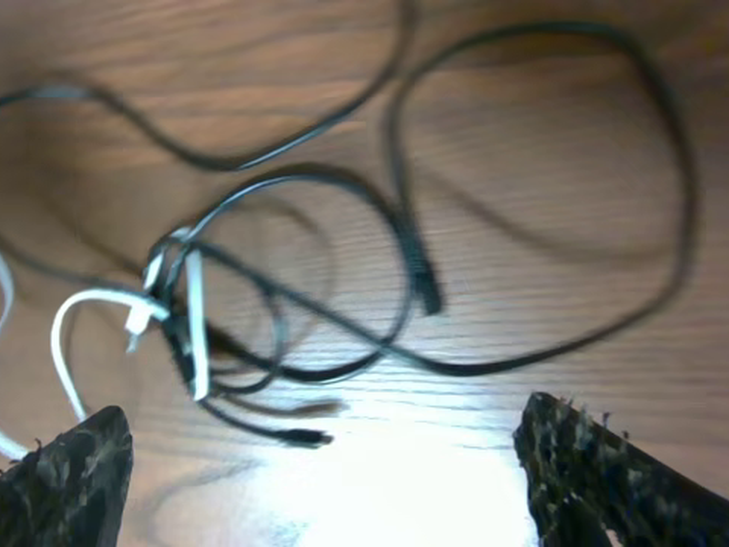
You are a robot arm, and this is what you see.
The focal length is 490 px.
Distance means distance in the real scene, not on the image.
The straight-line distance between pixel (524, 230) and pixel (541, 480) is 17.0 centimetres.
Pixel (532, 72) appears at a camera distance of 23.6 centimetres.
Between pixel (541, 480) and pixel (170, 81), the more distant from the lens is pixel (170, 81).
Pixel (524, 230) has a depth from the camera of 24.3 centimetres.
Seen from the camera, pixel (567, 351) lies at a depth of 24.5 centimetres.
